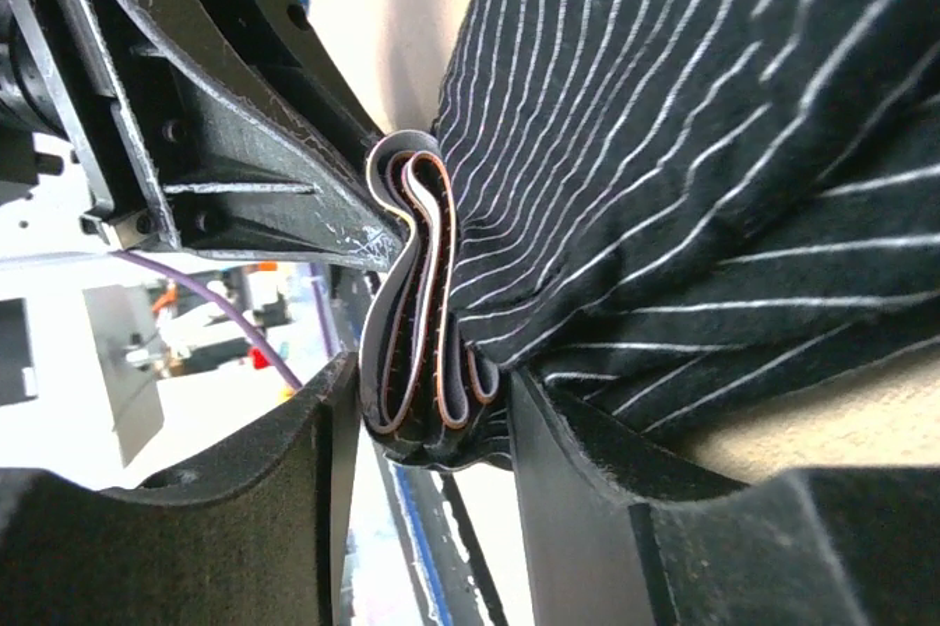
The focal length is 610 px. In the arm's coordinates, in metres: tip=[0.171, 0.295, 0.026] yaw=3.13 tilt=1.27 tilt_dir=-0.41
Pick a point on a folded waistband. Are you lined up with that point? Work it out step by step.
Folded waistband: pixel (419, 305)
Going straight down, the gripper lands at: (436, 362)
Error right in the picture ≈ -0.005 m
Error up in the picture ≈ 0.014 m
Picture right, in the arm's axes = (cos(yaw), sin(yaw)) = (cos(3.13), sin(3.13)) = (-1.000, 0.012)
Picture up, in the arm's axes = (-sin(yaw), cos(yaw)) = (-0.012, -1.000)
Move = error right · picture right + error up · picture up = -0.005 · (-1.000, 0.012) + 0.014 · (-0.012, -1.000) = (0.005, -0.014) m
Goal = tip + move = (0.171, 0.295) + (0.005, -0.014) = (0.176, 0.281) m
Length of the move = √(0.005² + (-0.014)²) = 0.015 m
Lined up (within 0.02 m)? 0.015 < 0.02, so yes
